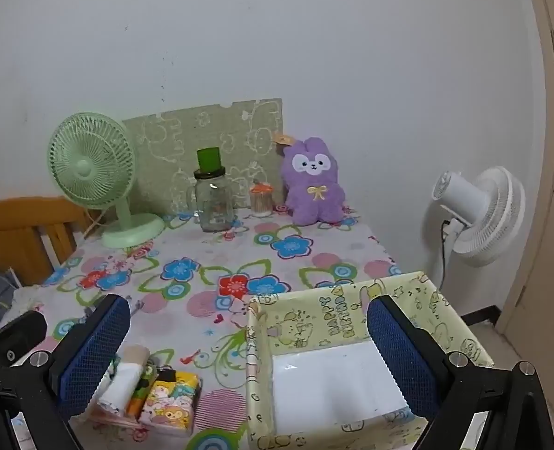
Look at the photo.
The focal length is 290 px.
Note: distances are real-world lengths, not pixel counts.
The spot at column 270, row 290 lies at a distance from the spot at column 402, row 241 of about 59.4 centimeters.
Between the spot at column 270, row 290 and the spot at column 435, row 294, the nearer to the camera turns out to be the spot at column 435, row 294.
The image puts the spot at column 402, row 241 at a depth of 86.4 centimeters.
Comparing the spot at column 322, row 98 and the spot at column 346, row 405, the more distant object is the spot at column 322, row 98.
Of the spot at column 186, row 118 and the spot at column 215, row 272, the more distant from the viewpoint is the spot at column 186, row 118.
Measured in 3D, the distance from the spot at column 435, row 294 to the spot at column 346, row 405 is 14.4 centimeters.
